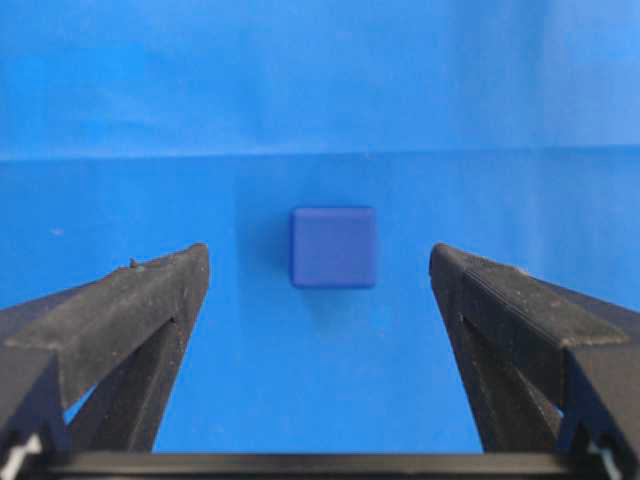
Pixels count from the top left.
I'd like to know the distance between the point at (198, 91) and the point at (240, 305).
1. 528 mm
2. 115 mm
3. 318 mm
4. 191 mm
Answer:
2
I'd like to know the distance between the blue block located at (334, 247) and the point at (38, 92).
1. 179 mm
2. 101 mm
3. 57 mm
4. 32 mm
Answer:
1
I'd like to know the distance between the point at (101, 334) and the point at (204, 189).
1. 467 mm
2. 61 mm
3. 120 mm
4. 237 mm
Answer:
4
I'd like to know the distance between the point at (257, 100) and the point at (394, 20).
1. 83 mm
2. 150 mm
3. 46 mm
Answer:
1
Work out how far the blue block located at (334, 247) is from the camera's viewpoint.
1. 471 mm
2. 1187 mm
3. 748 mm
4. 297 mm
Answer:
4
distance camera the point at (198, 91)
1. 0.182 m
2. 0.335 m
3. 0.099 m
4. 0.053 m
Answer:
2
